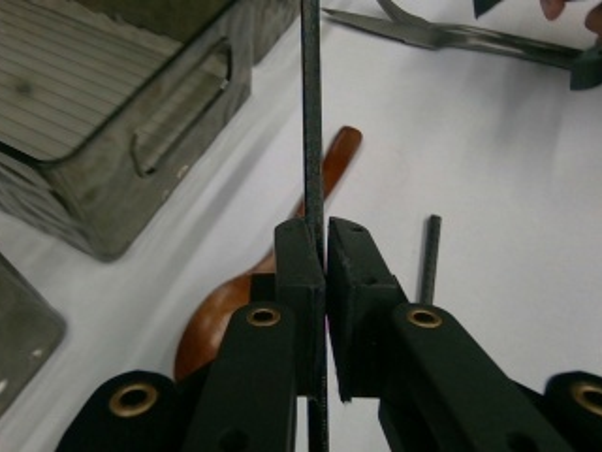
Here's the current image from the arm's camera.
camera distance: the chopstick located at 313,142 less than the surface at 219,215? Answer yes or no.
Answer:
yes
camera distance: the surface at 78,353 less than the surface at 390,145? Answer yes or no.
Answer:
yes
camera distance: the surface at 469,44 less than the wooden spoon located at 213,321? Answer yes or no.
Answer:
no
